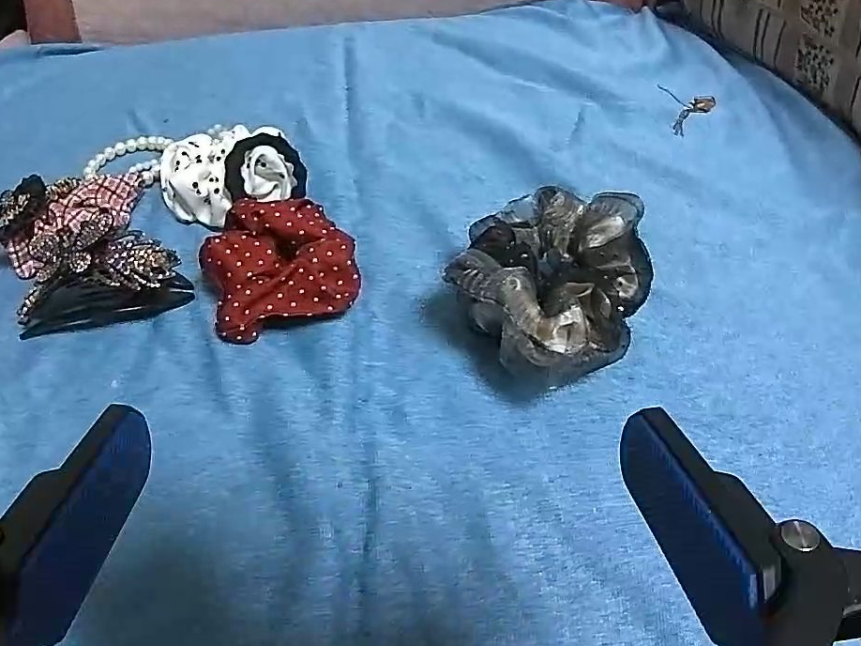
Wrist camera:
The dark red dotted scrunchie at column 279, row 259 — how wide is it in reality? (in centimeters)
Just about 7.5 cm.
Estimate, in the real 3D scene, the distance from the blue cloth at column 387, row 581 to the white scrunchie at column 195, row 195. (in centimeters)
Around 23.7 cm, point to point.
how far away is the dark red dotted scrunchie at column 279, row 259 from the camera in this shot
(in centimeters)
28.2 cm.
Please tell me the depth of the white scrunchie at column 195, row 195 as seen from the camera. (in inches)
Approximately 12.9 in.
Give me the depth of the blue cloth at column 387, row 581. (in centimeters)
Roughly 18.4 cm from the viewpoint.
